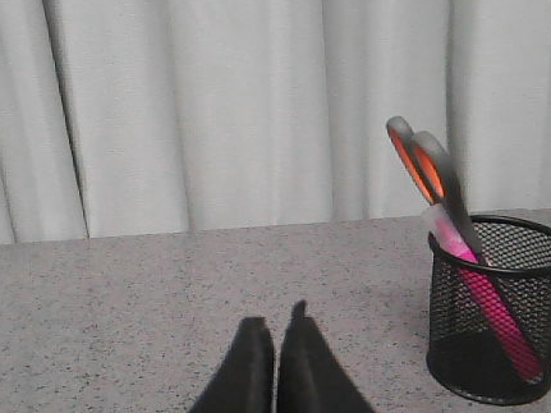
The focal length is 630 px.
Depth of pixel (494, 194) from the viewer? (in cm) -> Pixel (494, 194) sits about 71.5 cm away.
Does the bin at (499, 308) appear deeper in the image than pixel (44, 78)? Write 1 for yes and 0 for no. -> 0
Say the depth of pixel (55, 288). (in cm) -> The depth is 56.0 cm.
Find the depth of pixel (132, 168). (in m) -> Roughly 0.641 m.
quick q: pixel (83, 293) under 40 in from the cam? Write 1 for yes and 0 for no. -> 1
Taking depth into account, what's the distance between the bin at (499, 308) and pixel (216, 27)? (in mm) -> My estimate is 396 mm.
